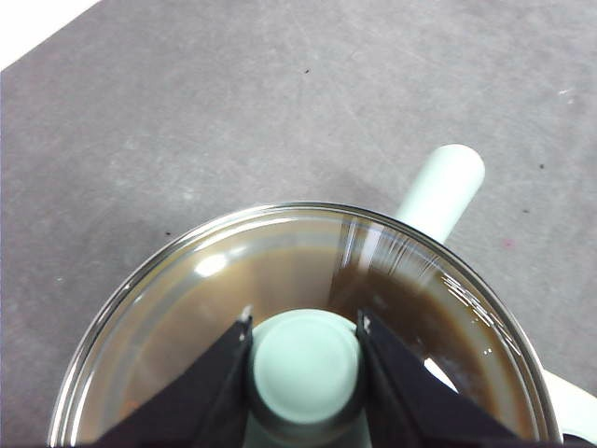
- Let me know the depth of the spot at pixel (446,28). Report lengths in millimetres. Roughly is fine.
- about 476 millimeters
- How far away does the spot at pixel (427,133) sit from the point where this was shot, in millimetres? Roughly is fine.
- about 397 millimeters
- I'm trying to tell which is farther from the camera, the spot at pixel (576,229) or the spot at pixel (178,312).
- the spot at pixel (576,229)
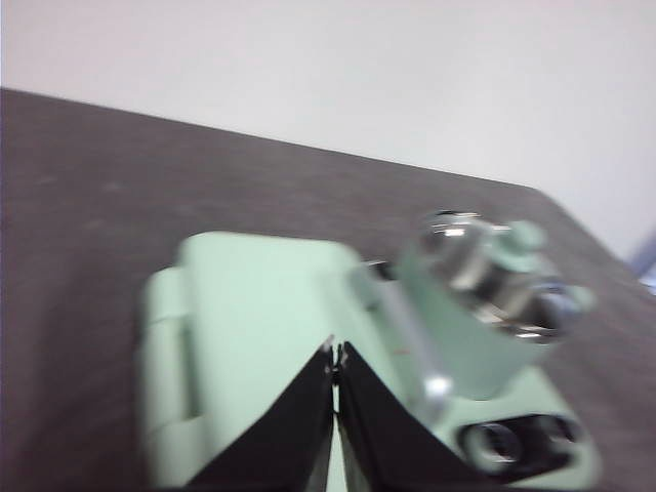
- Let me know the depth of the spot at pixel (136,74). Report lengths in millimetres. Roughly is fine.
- about 641 millimeters
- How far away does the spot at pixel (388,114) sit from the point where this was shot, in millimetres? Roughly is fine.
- about 829 millimeters
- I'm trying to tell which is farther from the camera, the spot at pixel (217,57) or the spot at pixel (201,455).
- the spot at pixel (217,57)
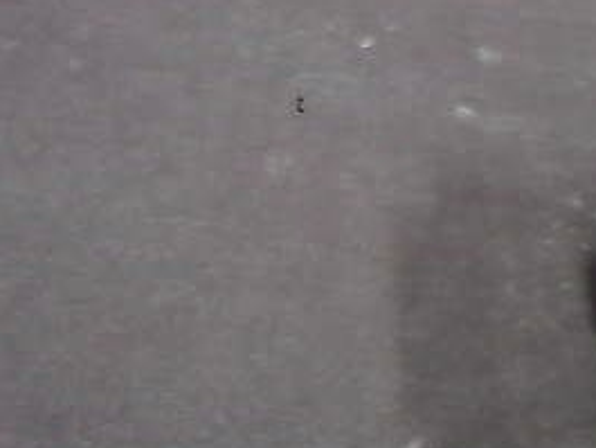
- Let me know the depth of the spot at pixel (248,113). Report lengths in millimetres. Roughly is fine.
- about 446 millimeters
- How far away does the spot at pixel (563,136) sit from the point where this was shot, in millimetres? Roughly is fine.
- about 452 millimeters
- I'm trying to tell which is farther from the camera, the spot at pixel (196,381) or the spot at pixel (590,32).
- the spot at pixel (590,32)
